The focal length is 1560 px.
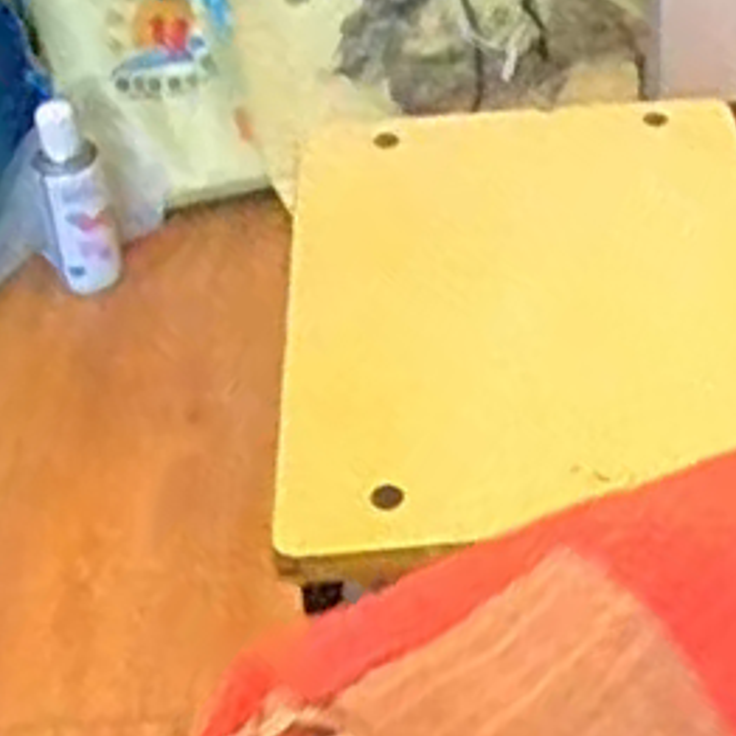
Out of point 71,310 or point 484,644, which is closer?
point 484,644

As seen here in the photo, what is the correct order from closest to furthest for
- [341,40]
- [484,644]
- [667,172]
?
1. [484,644]
2. [667,172]
3. [341,40]

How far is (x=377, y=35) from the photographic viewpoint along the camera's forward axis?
1355 millimetres

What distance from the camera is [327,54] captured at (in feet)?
4.540

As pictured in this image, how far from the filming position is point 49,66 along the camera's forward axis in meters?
1.493

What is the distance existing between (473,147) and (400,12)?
1.727 feet

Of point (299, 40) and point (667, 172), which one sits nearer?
point (667, 172)

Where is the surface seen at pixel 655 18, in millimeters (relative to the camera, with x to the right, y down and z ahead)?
(260, -316, 1391)

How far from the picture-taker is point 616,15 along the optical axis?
138.3 cm

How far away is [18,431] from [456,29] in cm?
52.3

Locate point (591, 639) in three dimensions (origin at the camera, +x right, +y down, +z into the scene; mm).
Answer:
(28, 34, 199)

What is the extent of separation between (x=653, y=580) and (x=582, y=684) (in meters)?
0.017

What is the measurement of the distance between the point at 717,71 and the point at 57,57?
0.628 m

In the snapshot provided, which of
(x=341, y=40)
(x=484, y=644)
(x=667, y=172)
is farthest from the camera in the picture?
(x=341, y=40)

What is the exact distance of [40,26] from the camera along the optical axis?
1464mm

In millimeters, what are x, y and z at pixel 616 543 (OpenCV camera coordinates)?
(33, 23, 207)

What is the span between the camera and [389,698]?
0.630ft

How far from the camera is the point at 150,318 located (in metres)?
1.453

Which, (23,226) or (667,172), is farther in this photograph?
(23,226)

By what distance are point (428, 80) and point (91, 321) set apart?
382 millimetres

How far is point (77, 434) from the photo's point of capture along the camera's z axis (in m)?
1.386

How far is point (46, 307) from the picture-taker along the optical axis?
1433 mm

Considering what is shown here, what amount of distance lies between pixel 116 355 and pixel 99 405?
53 mm
